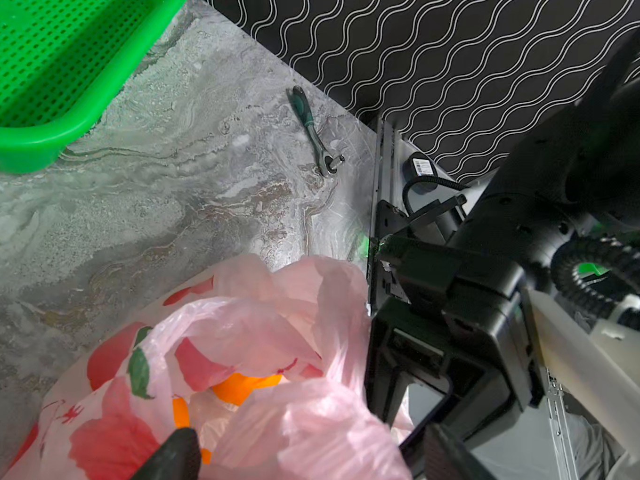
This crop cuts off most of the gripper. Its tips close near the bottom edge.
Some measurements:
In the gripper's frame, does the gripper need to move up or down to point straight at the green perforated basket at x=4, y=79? Up.
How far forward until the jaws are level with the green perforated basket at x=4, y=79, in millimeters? ~280 mm.
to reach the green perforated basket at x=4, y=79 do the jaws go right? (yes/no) No.
